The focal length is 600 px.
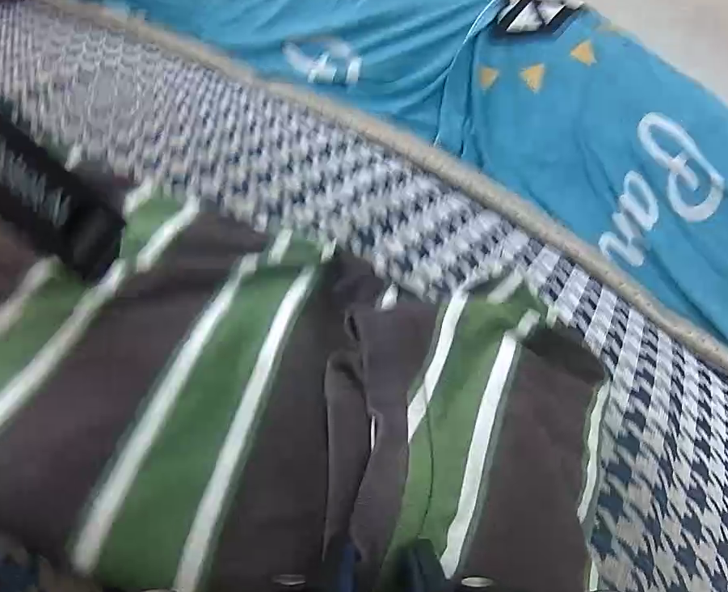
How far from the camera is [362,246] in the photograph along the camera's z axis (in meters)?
0.329

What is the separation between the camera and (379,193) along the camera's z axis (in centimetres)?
38.6

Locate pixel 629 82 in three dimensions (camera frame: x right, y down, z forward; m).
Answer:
(0.203, -0.176, 0.421)

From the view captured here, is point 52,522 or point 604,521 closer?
point 52,522

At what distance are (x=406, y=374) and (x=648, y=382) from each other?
0.637ft

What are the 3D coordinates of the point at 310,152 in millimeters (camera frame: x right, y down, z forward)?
(-36, -98, 402)

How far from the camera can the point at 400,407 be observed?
20.1cm

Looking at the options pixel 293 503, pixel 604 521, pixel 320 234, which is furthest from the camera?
pixel 320 234

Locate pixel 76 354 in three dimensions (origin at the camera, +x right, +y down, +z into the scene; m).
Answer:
(-0.104, 0.018, 0.200)

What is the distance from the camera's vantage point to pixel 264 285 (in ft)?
0.839

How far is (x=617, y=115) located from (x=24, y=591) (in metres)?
0.466

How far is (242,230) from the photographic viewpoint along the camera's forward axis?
28.4cm

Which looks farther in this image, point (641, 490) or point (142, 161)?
point (142, 161)

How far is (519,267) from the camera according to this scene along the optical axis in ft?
1.238

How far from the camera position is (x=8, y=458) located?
0.505 ft

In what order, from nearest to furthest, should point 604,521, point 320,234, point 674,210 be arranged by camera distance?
1. point 604,521
2. point 320,234
3. point 674,210

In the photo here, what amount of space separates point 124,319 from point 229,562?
0.109 meters

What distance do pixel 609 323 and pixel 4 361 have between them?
0.338 m

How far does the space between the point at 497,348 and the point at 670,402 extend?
16.5cm

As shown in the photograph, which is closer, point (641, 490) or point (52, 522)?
point (52, 522)

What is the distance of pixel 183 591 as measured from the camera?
14.4 centimetres

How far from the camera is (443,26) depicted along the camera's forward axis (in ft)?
1.496

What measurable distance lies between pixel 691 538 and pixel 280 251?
0.782 feet
